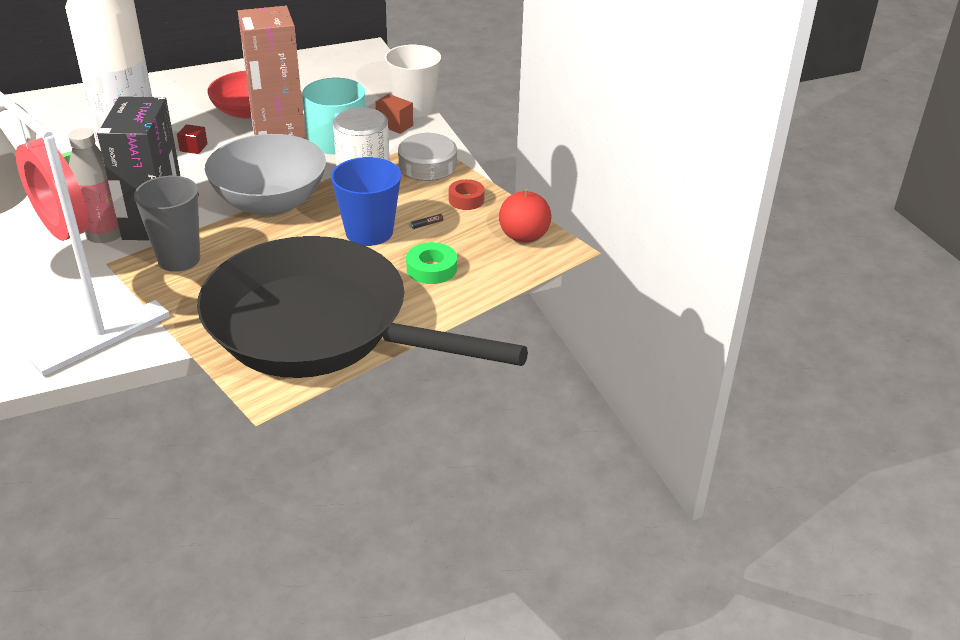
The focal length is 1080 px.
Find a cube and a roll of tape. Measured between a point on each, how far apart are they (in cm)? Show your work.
Cube: pixel (192, 139), depth ≈ 157.6 cm
Roll of tape: pixel (431, 270), depth ≈ 134.4 cm
Difference in the image plane ≈ 41.4 cm
Depth difference = 157.6 - 134.4 = 23.2 cm
Distance = sqrt(difference in the image plane^2 + depth difference^2) = sqrt(41.4^2 + 23.2^2) = 47.5 cm
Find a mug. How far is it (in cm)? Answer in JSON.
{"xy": [326, 114], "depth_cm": 155.6}
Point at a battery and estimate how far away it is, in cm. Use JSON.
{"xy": [427, 221], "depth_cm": 144.8}
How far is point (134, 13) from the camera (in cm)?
144.6
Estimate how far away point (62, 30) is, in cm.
169.9
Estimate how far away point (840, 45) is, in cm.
310.5
